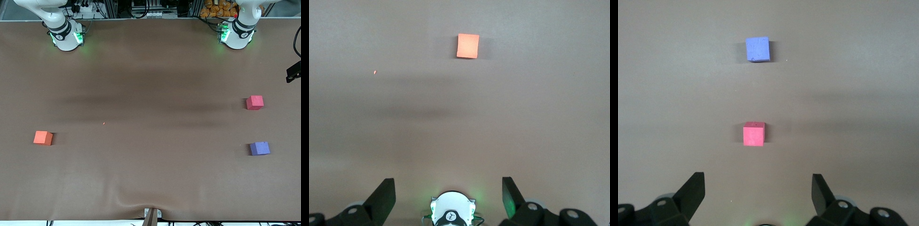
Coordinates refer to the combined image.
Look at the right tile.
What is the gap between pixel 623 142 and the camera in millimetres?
626

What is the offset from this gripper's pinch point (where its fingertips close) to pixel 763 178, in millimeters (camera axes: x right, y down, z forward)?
(-12, 161, 475)

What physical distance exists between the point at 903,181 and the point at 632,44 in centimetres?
99.1

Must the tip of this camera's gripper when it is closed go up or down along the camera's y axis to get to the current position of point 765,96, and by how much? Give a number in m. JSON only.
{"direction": "up", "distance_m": 0.120}

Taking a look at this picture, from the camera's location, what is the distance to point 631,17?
53.6cm

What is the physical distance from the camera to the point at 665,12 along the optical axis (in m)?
0.53

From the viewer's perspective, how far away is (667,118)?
0.60 meters

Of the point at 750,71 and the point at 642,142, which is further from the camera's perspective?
the point at 642,142

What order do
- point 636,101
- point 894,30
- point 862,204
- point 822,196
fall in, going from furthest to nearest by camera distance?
point 862,204 > point 636,101 > point 894,30 > point 822,196

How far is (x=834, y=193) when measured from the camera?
64.2 cm

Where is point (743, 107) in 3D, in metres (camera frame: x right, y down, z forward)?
(-0.084, -0.024, 0.586)

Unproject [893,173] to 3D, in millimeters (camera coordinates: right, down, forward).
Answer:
(422, 200, 618)

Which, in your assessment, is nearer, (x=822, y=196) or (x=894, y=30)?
(x=822, y=196)

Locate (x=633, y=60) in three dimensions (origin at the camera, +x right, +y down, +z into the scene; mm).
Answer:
(-429, -169, 564)

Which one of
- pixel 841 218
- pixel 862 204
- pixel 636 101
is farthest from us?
pixel 862 204

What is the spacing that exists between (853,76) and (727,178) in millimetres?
536

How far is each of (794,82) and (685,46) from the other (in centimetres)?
34.9

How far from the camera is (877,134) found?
59.0 cm

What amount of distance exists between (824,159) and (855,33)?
1.328ft

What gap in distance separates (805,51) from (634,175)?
731mm

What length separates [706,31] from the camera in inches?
21.21

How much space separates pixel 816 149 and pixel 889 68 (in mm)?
335

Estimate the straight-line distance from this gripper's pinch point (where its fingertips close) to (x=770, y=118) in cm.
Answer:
43.0

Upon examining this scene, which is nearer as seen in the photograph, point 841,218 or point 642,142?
point 841,218

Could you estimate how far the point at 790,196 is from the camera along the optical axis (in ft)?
2.14

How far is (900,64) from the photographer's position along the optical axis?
1.774 feet

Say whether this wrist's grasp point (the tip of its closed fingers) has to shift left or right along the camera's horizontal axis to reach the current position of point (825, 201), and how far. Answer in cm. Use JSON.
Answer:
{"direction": "right", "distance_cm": 4.6}
